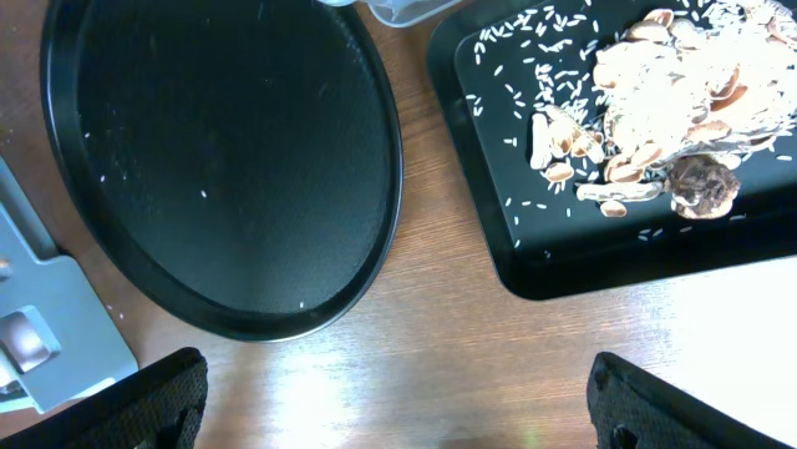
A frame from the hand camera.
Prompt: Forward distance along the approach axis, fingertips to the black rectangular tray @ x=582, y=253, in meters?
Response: Moving straight along its axis, the tool tip reaches the level of the black rectangular tray @ x=582, y=253 after 0.181 m.

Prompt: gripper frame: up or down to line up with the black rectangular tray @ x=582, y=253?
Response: For pointing at the black rectangular tray @ x=582, y=253, the required vertical shift in the end effector's frame is down.

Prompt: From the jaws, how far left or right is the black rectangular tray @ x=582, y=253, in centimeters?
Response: Taken left-right from the claw, the black rectangular tray @ x=582, y=253 is located 13.2 cm to the right.

